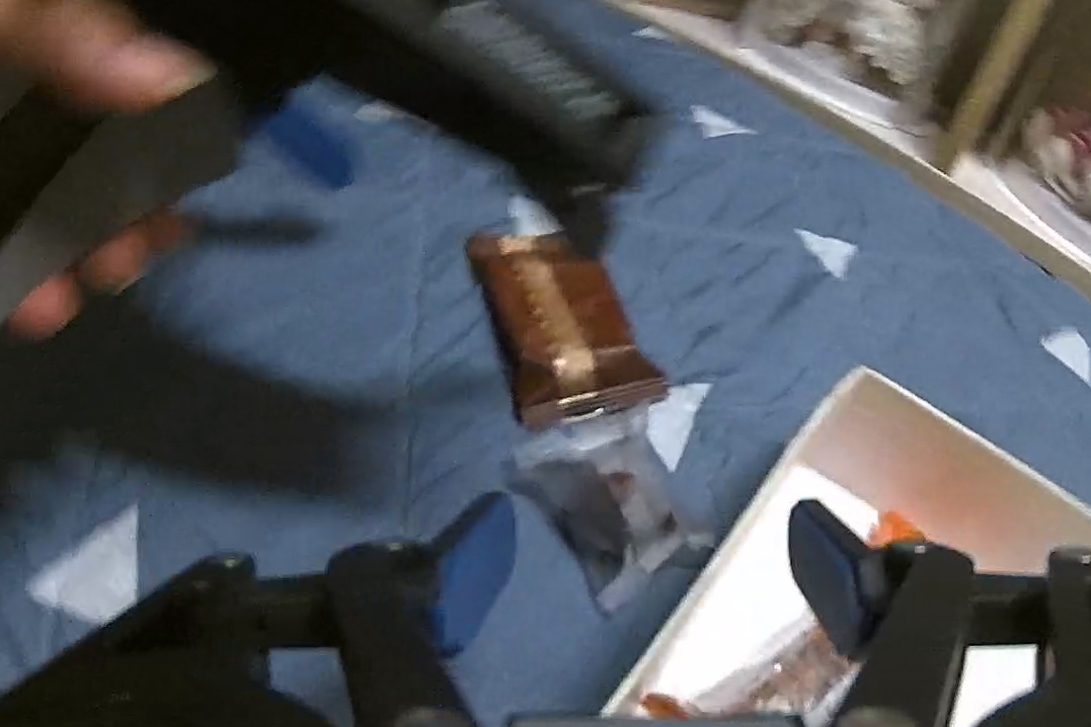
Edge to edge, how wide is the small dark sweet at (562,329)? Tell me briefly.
Around 49 mm across.
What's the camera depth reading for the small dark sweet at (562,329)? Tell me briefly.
270 mm, roughly.
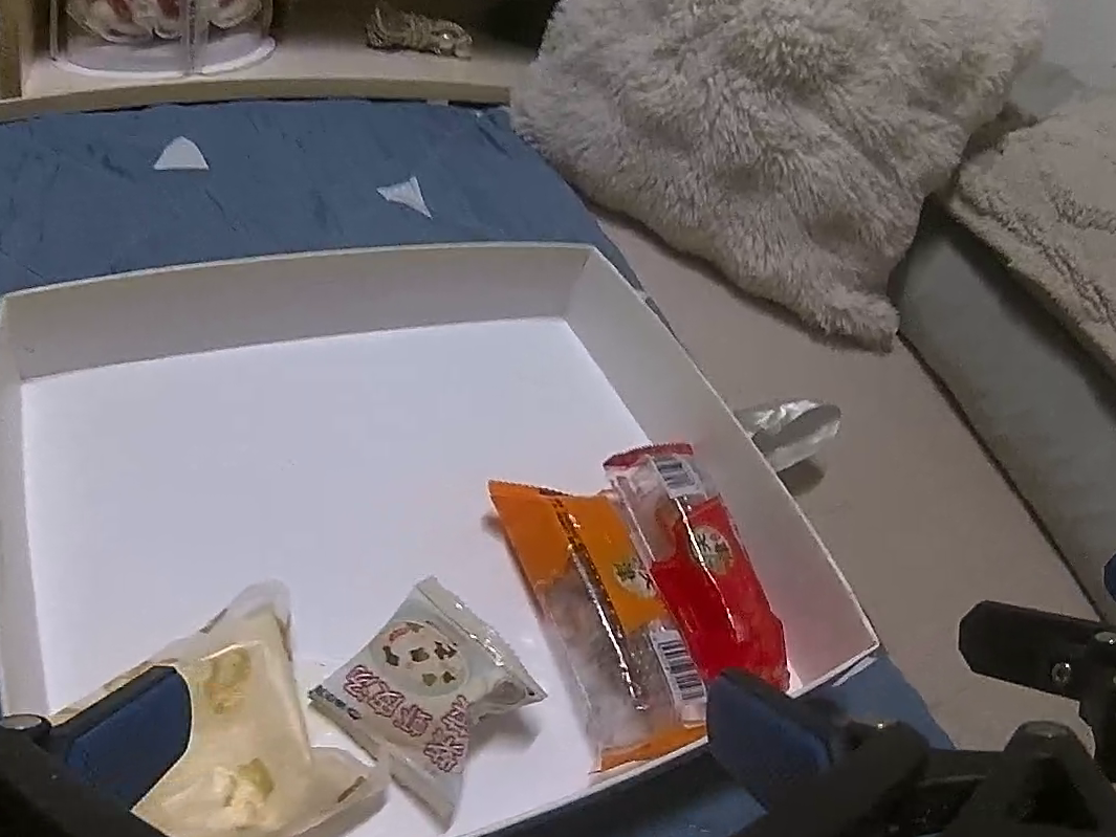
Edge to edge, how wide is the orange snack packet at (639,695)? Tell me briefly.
Around 47 mm across.
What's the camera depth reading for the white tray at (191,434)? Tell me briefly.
340 mm, roughly.
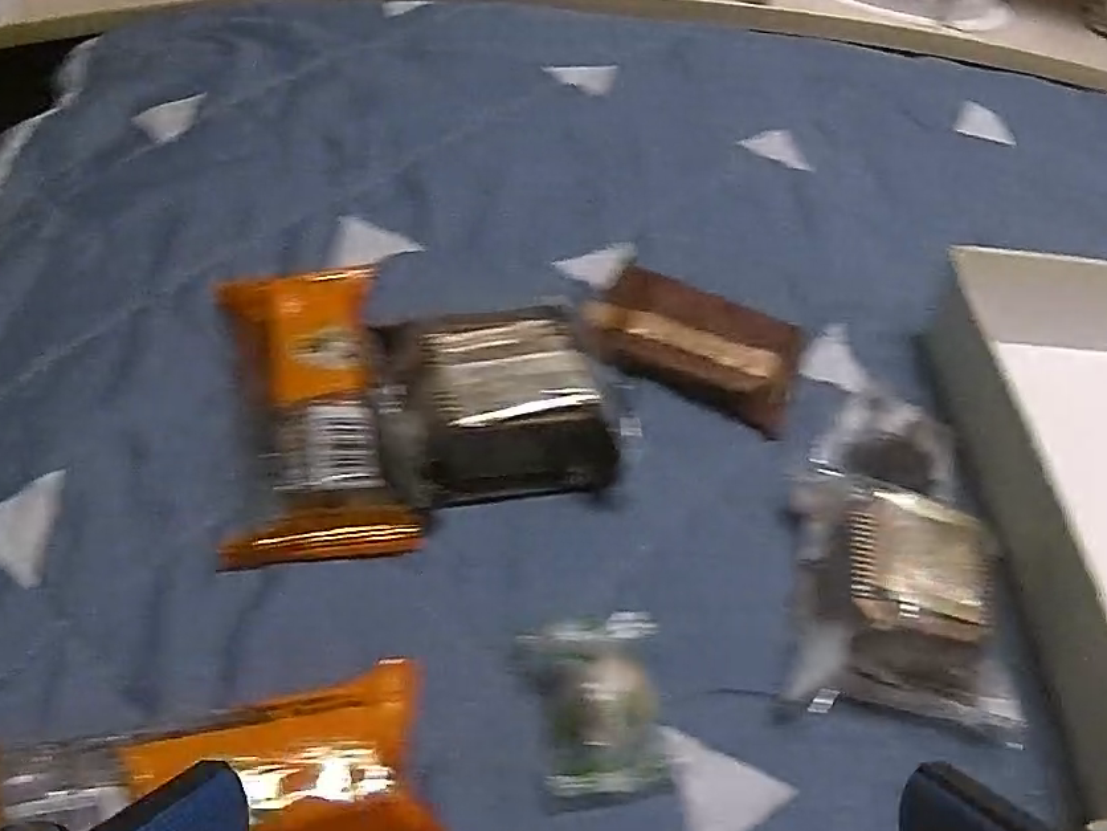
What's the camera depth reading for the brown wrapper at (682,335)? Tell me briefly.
377 mm, roughly.
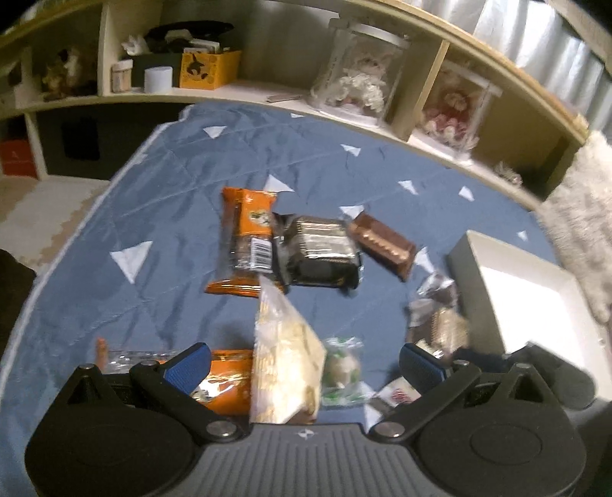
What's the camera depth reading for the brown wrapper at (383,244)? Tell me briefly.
309 mm, roughly.
